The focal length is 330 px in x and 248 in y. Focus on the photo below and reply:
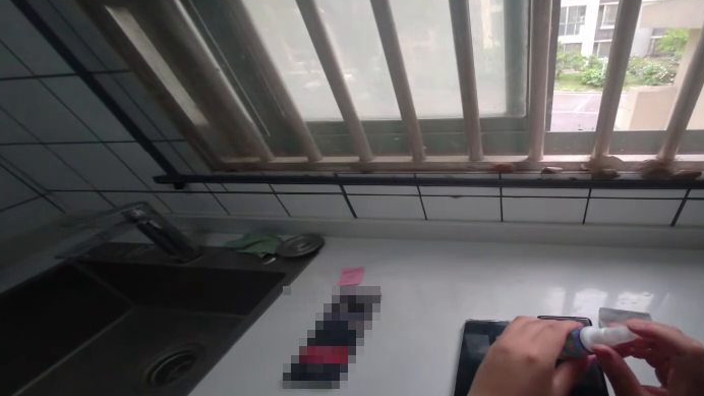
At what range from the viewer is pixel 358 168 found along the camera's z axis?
0.634 metres

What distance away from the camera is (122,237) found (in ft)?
2.566

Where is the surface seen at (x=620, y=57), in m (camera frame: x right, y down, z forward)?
(0.320, -0.237, 0.317)

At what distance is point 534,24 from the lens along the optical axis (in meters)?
0.352

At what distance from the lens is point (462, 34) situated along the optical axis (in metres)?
0.396

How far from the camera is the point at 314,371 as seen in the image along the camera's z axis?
46.0 cm

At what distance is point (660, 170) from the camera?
373 millimetres

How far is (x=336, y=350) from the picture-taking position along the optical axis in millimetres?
461

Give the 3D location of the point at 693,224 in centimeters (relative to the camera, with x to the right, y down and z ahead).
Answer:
(57.1, 6.4, 40.3)

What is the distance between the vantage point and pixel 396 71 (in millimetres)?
475

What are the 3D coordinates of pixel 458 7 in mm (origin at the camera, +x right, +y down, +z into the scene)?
(125, -317, 382)

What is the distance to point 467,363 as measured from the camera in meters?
0.399
